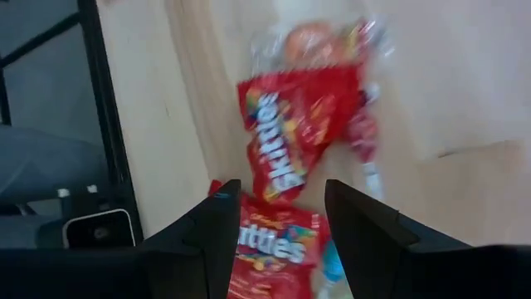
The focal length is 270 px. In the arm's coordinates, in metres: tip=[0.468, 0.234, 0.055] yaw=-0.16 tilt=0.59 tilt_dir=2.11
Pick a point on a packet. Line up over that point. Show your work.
Packet: at (299, 104)
Spot straight below the gripper: (317, 186)
Offset right in the image ≈ -0.003 m
Offset up in the image ≈ 0.043 m
Image right, in the arm's axes = (cos(yaw), sin(yaw)) = (cos(-0.16), sin(-0.16)) = (0.987, -0.159)
Image up, in the arm's axes = (-sin(yaw), cos(yaw)) = (0.159, 0.987)
Move = offset right × image right + offset up × image up = -0.003 × (0.987, -0.159) + 0.043 × (0.159, 0.987) = (0.004, 0.043) m
Goal = tip + move = (0.468, 0.234) + (0.004, 0.043) = (0.472, 0.277) m
Length of the move = √(0.004² + 0.043²) = 0.043 m
Lined up to begin with (within 0.02 m)? 0.043 ≥ 0.02, so no
